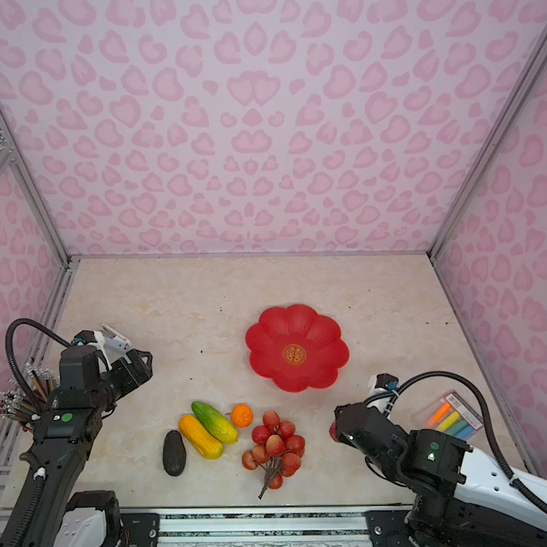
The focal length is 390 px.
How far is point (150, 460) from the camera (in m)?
0.842
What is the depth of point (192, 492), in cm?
80.4
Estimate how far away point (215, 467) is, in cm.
83.1
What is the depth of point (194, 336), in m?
1.048
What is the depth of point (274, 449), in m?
0.765
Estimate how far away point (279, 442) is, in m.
0.775
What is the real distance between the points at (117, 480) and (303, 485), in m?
0.390
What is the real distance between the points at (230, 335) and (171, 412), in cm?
25.4
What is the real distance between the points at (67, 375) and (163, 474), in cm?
33.9
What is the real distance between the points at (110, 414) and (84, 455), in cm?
14.7
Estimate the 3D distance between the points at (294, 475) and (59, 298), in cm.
81.6
